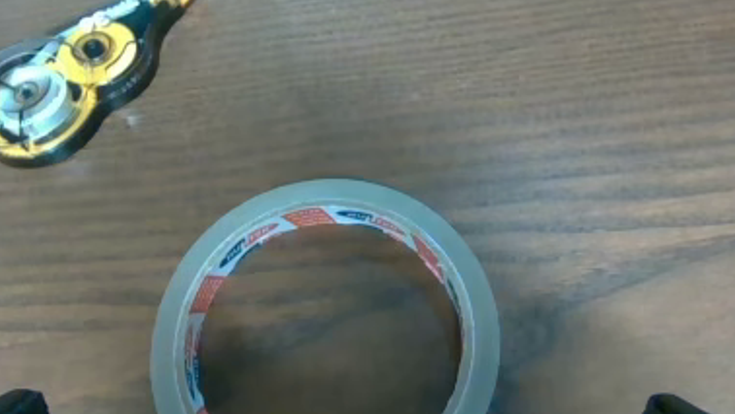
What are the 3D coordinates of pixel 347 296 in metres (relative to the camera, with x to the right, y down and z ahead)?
(-0.006, 0.026, 0.186)

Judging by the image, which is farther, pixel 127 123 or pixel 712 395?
pixel 127 123

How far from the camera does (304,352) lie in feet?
0.588

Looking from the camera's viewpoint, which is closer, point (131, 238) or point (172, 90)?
point (131, 238)

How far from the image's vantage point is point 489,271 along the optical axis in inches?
7.33

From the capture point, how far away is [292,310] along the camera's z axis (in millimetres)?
185

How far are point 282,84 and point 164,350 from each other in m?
0.101

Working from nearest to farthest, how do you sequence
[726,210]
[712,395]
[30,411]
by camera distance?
[30,411], [712,395], [726,210]

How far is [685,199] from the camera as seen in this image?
0.630ft

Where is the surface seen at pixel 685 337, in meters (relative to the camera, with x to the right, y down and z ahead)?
(0.086, 0.035, 0.174)

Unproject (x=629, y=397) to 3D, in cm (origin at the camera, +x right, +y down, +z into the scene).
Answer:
(6.8, 5.0, 16.8)

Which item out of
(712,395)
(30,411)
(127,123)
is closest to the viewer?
(30,411)

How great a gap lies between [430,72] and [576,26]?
5.4 centimetres

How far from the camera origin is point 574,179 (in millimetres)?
198

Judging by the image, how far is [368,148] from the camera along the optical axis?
8.18 inches

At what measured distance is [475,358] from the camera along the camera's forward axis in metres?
0.164

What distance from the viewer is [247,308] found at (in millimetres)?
186

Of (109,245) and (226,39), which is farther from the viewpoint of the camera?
(226,39)

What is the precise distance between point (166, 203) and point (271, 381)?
69 millimetres

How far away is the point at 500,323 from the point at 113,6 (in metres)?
0.177

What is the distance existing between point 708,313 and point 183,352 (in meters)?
0.144

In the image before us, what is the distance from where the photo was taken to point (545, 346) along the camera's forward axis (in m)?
0.176

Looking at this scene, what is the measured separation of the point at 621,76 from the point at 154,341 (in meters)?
0.169
